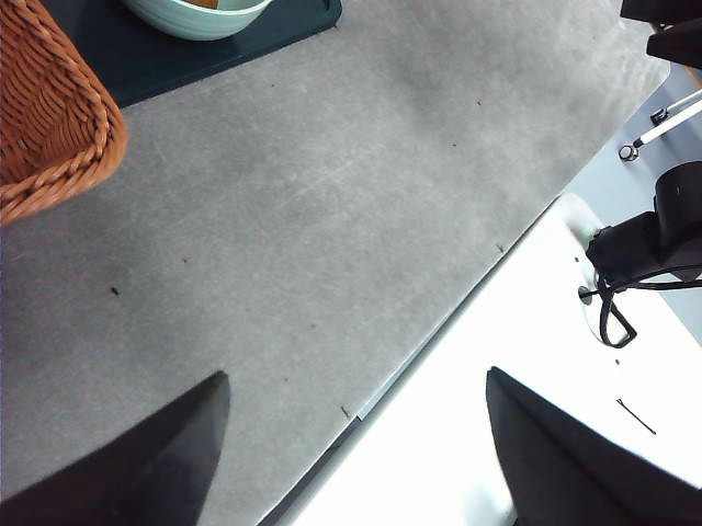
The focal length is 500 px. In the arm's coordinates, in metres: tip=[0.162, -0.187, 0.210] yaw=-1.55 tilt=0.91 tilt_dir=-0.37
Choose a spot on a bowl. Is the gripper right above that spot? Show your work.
Bowl: pixel (196, 20)
Where the gripper would land: (206, 455)
Error right in the picture ≈ -0.052 m
Error up in the picture ≈ 0.244 m
Picture right, in the arm's axes = (cos(yaw), sin(yaw)) = (cos(-1.55), sin(-1.55)) = (0.021, -1.000)
Picture up, in the arm's axes = (-sin(yaw), cos(yaw)) = (1.000, 0.021)
Move = error right · picture right + error up · picture up = -0.052 · (0.021, -1.000) + 0.244 · (1.000, 0.021) = (0.243, 0.057) m
Target = tip + move = (0.162, -0.187) + (0.243, 0.057) = (0.405, -0.130) m
Distance to move = √(0.243² + 0.057²) = 0.250 m
Lined up (within 0.02 m)? 0.250 ≥ 0.02, so no
